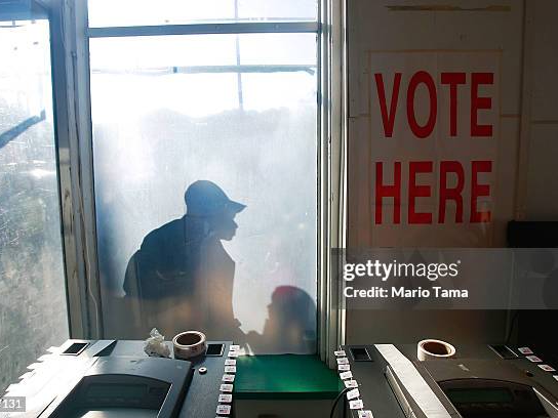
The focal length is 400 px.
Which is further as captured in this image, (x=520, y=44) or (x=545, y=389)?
(x=520, y=44)

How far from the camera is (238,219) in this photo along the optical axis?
1722mm

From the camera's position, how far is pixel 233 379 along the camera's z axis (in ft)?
3.26

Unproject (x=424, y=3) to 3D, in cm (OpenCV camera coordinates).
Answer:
(54, -77, 149)

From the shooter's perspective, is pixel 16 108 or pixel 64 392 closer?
pixel 64 392

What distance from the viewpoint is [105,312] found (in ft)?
5.81

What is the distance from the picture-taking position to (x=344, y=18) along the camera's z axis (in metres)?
1.49

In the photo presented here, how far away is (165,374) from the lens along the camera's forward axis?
0.96 meters

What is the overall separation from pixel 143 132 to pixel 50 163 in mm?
395

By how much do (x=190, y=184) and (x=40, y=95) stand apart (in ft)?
2.24

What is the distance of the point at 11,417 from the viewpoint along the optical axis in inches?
32.4

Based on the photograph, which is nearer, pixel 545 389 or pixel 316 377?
pixel 545 389

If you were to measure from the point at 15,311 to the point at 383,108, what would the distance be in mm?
1569

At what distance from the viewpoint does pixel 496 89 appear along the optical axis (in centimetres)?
152

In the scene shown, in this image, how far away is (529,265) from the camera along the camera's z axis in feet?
4.85

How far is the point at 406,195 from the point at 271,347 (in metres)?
0.90

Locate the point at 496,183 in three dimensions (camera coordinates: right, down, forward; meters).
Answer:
(0.85, -0.10, 1.56)

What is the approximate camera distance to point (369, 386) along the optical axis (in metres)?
0.97

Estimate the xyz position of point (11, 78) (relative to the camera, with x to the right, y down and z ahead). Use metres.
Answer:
(-0.97, -0.47, 1.42)

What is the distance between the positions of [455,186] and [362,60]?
607 mm

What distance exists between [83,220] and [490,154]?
1689 millimetres
